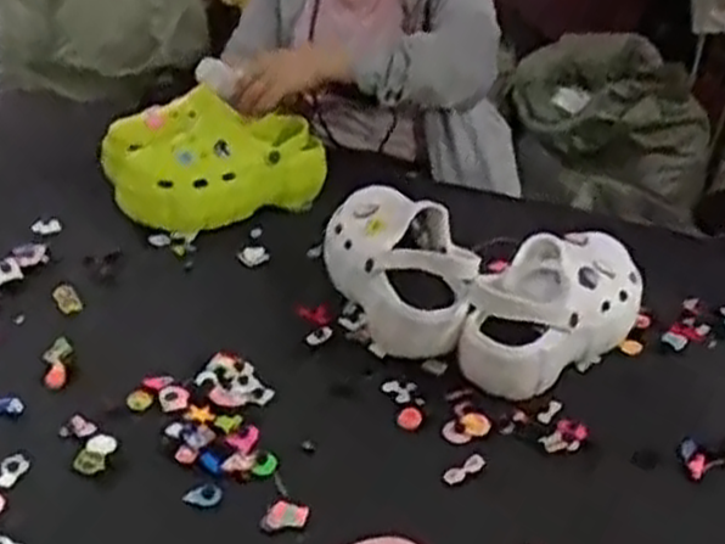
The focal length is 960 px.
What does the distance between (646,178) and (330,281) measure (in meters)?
1.748

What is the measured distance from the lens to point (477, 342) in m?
0.892

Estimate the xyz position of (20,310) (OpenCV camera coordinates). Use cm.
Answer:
(-34.5, 3.9, 98.0)

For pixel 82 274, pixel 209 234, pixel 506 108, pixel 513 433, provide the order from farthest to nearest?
pixel 506 108
pixel 209 234
pixel 82 274
pixel 513 433

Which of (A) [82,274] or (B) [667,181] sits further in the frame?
(B) [667,181]

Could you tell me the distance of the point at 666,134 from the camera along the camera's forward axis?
7.732ft

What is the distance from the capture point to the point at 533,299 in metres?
0.874

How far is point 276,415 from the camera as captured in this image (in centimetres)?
87.6

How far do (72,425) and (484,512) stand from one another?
1.193ft

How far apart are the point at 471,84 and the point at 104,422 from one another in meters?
0.723

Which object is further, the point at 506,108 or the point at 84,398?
the point at 506,108

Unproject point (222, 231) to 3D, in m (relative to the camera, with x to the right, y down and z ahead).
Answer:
(-0.167, -0.048, 1.143)

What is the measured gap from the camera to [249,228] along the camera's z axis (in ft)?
3.741

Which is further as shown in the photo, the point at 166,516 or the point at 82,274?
the point at 82,274

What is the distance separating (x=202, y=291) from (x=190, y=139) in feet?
0.659

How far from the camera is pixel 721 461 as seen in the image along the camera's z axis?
842 millimetres

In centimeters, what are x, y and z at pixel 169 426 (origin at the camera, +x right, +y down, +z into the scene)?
(-16.8, 13.5, 84.1)

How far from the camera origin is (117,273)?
41.32 inches

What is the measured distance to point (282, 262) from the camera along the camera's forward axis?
1084mm

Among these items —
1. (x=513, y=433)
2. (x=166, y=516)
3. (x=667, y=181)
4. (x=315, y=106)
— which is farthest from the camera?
(x=667, y=181)

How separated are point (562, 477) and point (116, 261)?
1.767 ft

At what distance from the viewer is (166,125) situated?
1.143 metres

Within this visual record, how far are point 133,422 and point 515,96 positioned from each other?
1.664 metres
